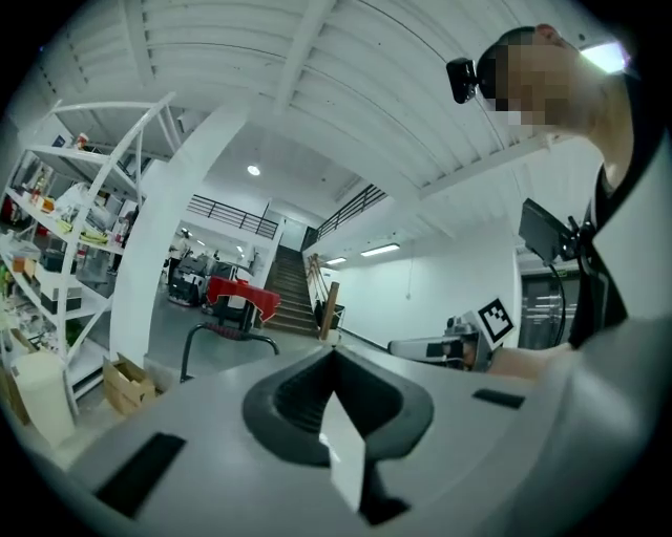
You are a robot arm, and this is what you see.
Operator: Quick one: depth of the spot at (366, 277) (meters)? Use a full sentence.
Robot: The spot at (366, 277) has a depth from the camera of 4.536 m.
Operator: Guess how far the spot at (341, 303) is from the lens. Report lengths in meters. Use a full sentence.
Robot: Seen from the camera, the spot at (341, 303) lies at a depth of 5.293 m.
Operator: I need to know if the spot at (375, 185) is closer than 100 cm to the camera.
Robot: no
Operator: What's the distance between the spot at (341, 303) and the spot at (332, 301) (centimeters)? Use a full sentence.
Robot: The straight-line distance between the spot at (341, 303) and the spot at (332, 301) is 205.8 cm.
